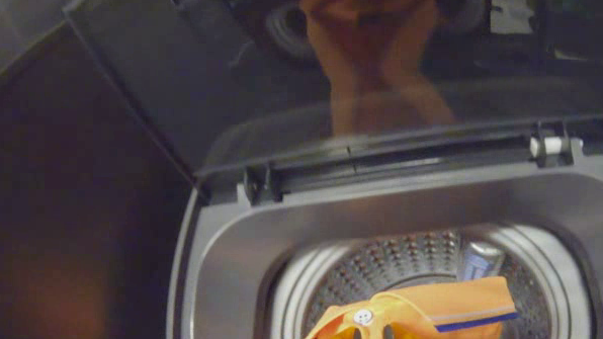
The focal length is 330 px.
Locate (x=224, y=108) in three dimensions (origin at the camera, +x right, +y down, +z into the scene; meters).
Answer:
(-0.063, -0.056, 0.252)

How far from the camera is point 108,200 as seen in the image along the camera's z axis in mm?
257

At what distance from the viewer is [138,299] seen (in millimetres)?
252

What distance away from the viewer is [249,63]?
0.220 metres

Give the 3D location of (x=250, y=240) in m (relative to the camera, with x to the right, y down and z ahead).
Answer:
(-0.041, 0.061, 0.247)

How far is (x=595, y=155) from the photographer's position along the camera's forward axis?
0.531 feet

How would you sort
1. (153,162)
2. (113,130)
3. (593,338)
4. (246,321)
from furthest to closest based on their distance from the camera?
(153,162) → (113,130) → (246,321) → (593,338)

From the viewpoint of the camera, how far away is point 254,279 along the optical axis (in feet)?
0.815

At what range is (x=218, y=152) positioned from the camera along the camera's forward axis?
28.4cm

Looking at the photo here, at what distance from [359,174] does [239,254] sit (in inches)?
4.62

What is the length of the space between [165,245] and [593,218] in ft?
1.238

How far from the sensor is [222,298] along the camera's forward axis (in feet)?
0.751

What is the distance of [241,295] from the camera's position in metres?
0.237

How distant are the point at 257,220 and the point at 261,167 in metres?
0.054

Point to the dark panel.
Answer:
[45, 257]

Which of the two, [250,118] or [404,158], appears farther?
[250,118]

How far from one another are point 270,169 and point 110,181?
0.507 ft

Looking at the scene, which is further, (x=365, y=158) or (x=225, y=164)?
(x=225, y=164)
